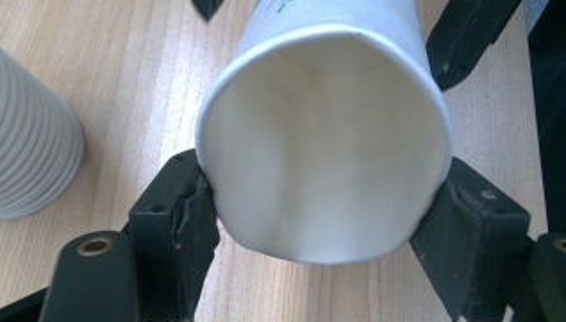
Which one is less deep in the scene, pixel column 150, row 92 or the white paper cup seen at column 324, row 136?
white paper cup seen at column 324, row 136
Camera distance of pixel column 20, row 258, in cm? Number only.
18.8
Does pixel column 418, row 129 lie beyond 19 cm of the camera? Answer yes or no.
No.
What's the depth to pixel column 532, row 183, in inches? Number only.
7.9
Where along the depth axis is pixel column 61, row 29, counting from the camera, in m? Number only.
0.233
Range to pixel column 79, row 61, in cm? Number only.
22.5
